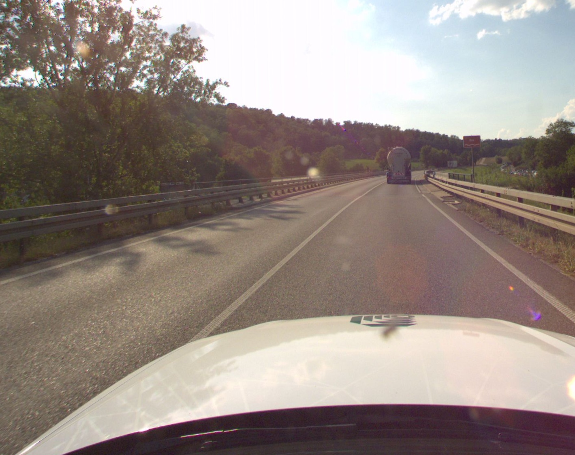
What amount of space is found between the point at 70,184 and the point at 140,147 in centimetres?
570

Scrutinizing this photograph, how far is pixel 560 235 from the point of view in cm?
719

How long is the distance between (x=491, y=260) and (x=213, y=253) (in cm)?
494

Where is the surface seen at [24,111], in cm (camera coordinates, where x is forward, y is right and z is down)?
(3244, -1835, -854)

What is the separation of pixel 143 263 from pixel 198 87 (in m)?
31.0

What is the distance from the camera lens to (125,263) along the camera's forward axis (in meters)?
7.47

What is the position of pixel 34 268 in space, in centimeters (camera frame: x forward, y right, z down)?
(748, -384, 56)

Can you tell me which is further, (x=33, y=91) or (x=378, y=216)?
(x=33, y=91)

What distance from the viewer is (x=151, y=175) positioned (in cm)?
3454

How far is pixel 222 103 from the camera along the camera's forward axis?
3706 cm

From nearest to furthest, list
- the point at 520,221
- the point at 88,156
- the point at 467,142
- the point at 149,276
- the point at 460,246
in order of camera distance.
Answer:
the point at 149,276
the point at 460,246
the point at 520,221
the point at 467,142
the point at 88,156

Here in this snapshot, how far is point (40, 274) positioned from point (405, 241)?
603 cm

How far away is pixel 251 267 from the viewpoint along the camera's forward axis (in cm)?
657

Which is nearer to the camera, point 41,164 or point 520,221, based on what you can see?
point 520,221

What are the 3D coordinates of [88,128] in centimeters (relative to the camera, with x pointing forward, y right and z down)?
(3105, -1359, -710)

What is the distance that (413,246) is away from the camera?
24.4ft

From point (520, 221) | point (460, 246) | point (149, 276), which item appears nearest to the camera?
point (149, 276)

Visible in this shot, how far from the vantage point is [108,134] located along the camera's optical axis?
3359 cm

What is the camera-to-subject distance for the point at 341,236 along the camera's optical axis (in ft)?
29.2

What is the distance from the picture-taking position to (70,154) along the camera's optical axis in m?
33.2

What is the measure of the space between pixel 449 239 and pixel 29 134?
34.1 metres

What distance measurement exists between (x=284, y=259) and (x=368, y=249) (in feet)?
5.23

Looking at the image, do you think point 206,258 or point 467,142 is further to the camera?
point 467,142
